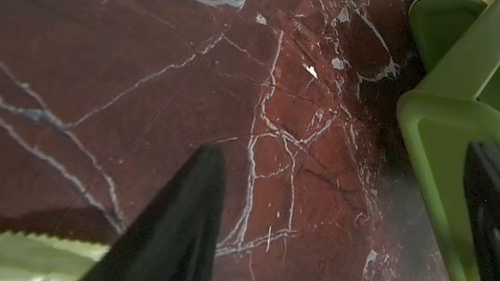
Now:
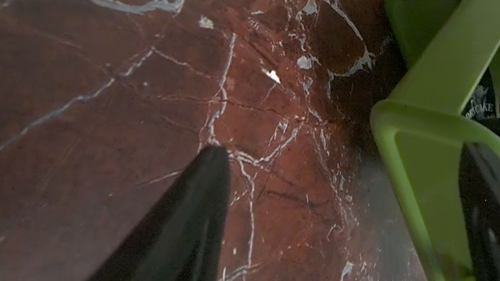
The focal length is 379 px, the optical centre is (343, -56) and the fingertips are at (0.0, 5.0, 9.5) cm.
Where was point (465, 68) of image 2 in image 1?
[478, 67]
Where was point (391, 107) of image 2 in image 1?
[415, 96]
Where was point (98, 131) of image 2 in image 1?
[183, 94]
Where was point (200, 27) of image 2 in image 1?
[256, 22]
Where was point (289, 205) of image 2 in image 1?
[323, 186]
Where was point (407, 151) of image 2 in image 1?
[428, 140]
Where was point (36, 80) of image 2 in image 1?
[145, 48]
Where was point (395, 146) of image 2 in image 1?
[418, 135]
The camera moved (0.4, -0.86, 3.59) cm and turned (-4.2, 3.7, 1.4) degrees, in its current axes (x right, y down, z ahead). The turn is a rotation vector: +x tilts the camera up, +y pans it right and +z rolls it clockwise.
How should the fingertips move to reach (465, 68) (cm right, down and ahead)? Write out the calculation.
In image 1: (478, 67)
Lens distortion: small
Without the rotation = (478, 67) rotated by (4.2, -3.7, -1.4) degrees = (451, 32)
Shift in y = 32 - 68 = -36 px
Pixels from centre = 32 - (-56) = 88 px
Depth = (focal length * move down - pixels from centre * move ahead) / shift = (379 * (-0.86) - 88 * 3.59) / (-36) = (-325.94 - 315.92) / (-36) = -641.86 / (-36) = 17.8 cm
Right of the camera ~ 5.7 cm
Down from the camera ~ 5.4 cm
Offset = (right, down, depth) - fingertips = (5.7, 5.4, 17.8) - (0.0, 5.0, 9.5) = (5.7, 0.4, 8.3) cm
Between the fingers? no
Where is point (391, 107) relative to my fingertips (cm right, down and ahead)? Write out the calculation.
In image 1: (415, 96)
Lens distortion: small
Without the rotation = (415, 96) rotated by (4.2, -3.7, -1.4) degrees = (392, 62)
Shift in y = 62 - 107 = -45 px
Pixels from centre = 62 - (-56) = 118 px
Depth = (focal length * move down - pixels from centre * move ahead) / shift = (379 * (-0.86) - 118 * 3.59) / (-45) = (-325.94 - 423.62) / (-45) = -749.56 / (-45) = 16.7 cm
Right of the camera ~ 2.1 cm
Down from the camera ~ 6.7 cm
Offset = (right, down, depth) - fingertips = (2.1, 6.7, 16.7) - (0.0, 5.0, 9.5) = (2.1, 1.7, 7.2) cm
Between the fingers? no
